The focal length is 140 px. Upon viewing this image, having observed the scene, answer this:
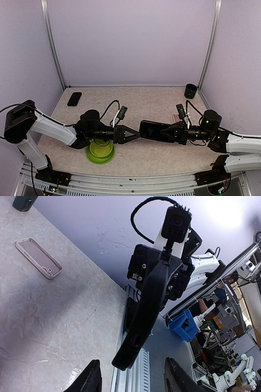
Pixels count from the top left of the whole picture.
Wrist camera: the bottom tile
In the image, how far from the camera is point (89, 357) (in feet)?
0.902

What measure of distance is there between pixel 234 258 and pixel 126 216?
58.2 centimetres

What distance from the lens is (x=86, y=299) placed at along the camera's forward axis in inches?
15.50

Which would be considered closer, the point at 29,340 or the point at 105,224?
the point at 29,340

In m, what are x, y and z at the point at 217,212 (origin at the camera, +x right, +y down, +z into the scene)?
(0.400, -0.379, 0.510)

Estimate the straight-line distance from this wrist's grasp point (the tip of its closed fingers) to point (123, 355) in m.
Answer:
0.016

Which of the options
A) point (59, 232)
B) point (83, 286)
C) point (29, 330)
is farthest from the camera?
point (59, 232)

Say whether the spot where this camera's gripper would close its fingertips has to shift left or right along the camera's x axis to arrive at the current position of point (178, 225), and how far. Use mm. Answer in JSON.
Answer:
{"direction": "right", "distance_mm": 63}

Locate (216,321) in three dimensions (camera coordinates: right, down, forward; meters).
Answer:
(2.322, 0.726, 3.384)

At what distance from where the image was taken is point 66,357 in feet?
0.771

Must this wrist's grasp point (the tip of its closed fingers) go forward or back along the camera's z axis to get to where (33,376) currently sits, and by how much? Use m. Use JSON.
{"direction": "forward", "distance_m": 0.068}

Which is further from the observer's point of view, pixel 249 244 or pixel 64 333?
pixel 249 244

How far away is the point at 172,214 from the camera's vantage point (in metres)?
0.166

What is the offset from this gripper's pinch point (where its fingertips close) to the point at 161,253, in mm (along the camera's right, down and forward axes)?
(47, -115, 120)

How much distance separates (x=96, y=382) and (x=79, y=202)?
26.59 inches

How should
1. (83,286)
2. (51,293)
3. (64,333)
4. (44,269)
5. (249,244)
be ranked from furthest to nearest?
(249,244) > (83,286) > (44,269) > (51,293) > (64,333)

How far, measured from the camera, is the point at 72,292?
36.7 cm

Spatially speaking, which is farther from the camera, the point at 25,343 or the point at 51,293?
the point at 51,293

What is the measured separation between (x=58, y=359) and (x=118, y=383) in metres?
0.143

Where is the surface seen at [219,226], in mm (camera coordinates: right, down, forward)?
(424, -320, 543)

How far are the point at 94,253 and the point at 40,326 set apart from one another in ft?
1.580

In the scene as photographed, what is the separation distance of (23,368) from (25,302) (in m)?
0.131

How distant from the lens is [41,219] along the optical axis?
448 millimetres

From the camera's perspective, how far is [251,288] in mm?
3363

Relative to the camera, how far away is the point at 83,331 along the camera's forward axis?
0.312 meters

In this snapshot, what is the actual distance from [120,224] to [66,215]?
0.261 meters

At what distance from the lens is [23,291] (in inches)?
9.51
